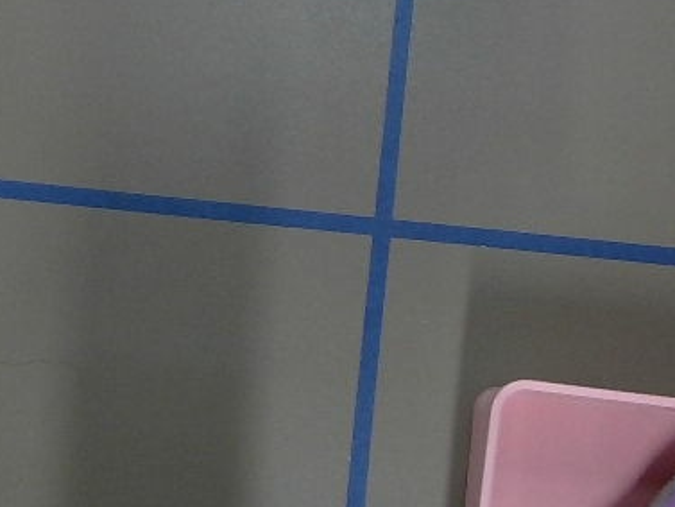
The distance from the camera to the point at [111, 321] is 0.452 m.
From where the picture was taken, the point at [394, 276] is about 0.455 m away.
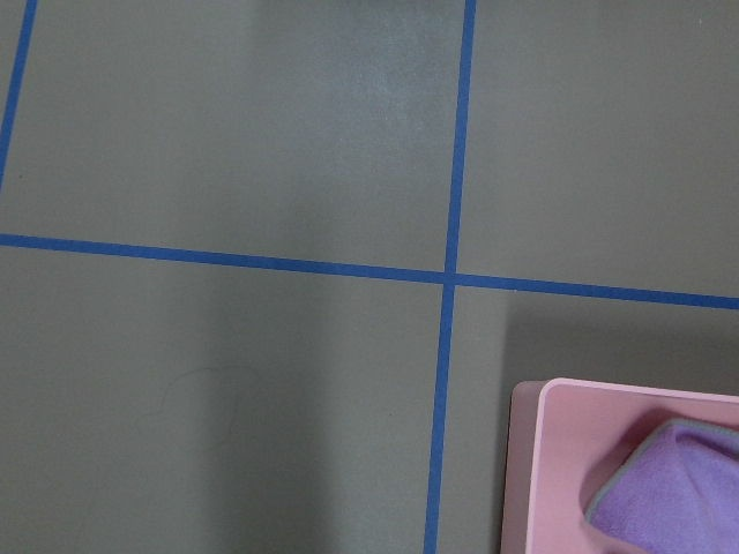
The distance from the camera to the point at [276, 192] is 0.467 m.
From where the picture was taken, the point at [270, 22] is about 0.487 m away.
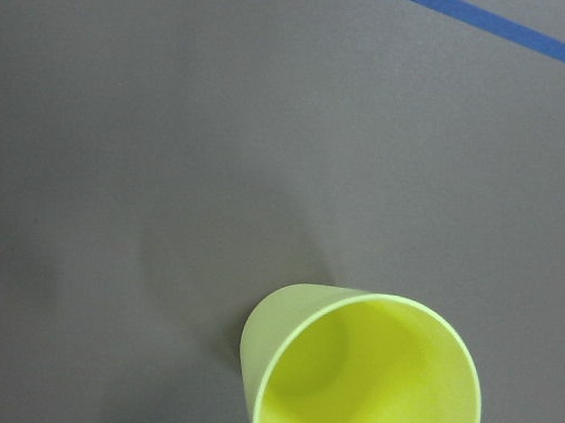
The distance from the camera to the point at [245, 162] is 0.230 m.
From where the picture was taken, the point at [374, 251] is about 0.246 m away.
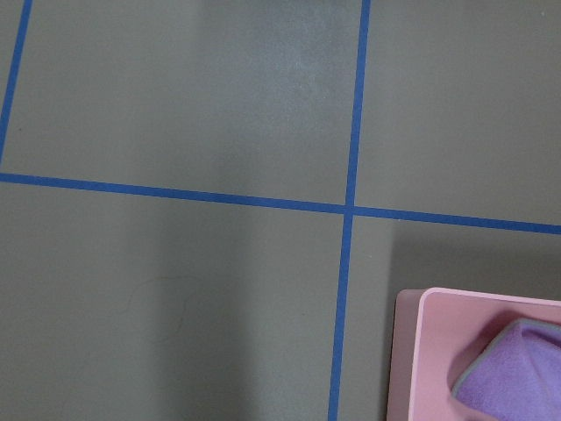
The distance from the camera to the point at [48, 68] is 0.474 m.
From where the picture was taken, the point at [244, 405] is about 0.428 m away.
